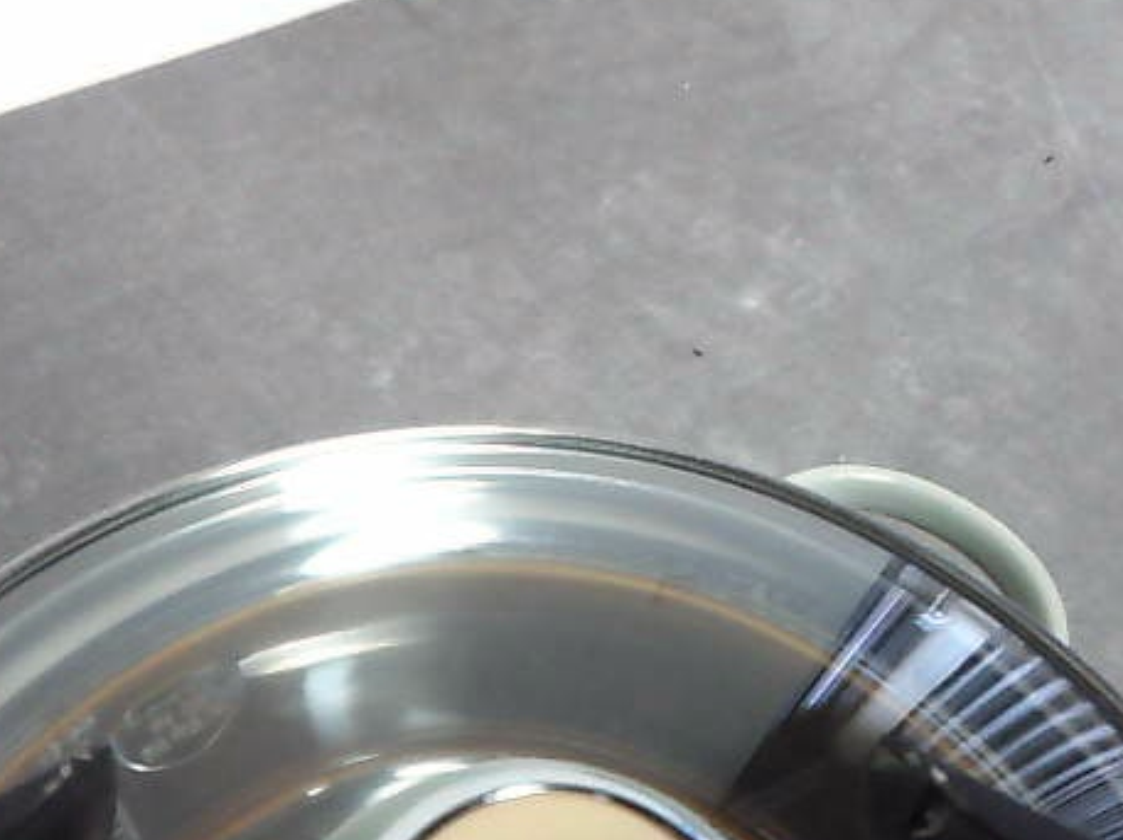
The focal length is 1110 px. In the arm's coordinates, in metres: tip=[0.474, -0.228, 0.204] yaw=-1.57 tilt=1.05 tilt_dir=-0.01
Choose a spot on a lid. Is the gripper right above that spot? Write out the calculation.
Lid: pixel (310, 632)
Going straight down, the gripper lands at: (494, 779)
Offset right in the image ≈ -0.034 m
Offset up in the image ≈ 0.059 m
Image right, in the arm's axes = (cos(yaw), sin(yaw)) = (cos(-1.57), sin(-1.57)) = (0.001, -1.000)
Image up, in the arm's axes = (-sin(yaw), cos(yaw)) = (1.000, 0.001)
Move = offset right × image right + offset up × image up = -0.034 × (0.001, -1.000) + 0.059 × (1.000, 0.001) = (0.059, 0.034) m
Target = tip + move = (0.474, -0.228) + (0.059, 0.034) = (0.533, -0.194) m
Length of the move = √(0.059² + 0.034²) = 0.068 m
Lined up (within 0.02 m)? 0.068 ≥ 0.02, so no
